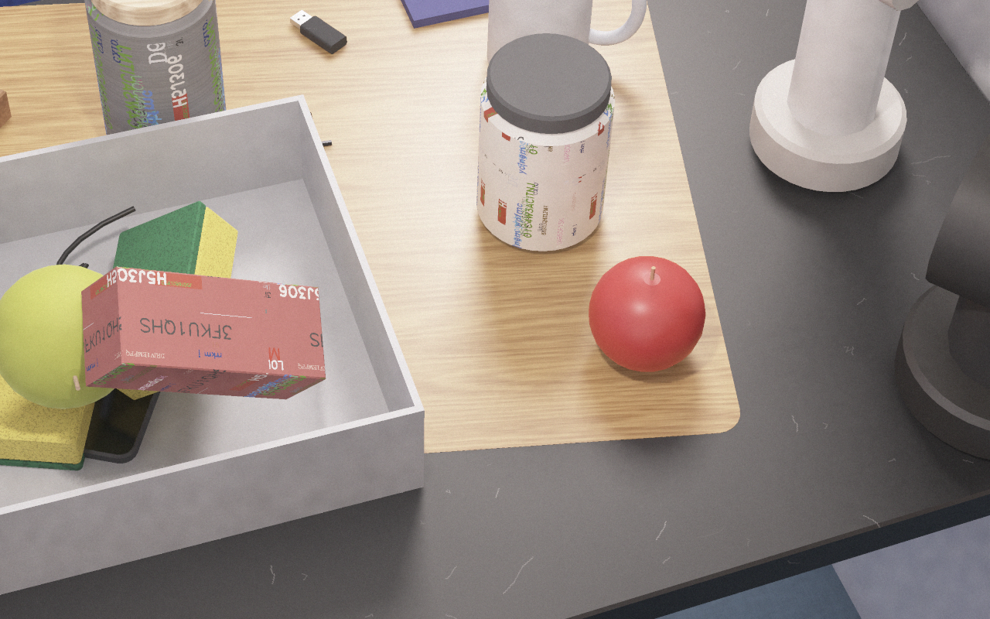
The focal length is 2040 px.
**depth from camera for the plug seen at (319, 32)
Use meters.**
~1.42 m

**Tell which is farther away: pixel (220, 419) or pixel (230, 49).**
pixel (230, 49)

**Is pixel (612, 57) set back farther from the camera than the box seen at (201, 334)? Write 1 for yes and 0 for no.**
1

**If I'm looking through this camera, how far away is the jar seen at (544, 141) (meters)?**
~1.23 m

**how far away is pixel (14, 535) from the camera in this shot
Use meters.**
~1.10 m

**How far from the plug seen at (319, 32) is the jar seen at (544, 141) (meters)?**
~0.26 m

